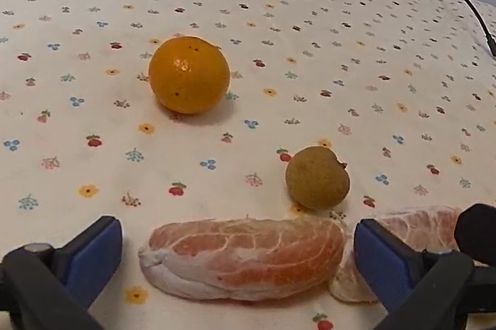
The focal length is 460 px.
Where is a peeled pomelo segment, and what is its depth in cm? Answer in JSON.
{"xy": [243, 260], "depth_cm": 14.0}
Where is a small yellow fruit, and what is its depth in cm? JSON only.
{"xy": [316, 177], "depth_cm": 18.6}
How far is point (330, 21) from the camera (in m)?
0.371
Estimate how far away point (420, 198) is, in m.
0.217
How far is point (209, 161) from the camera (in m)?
0.206
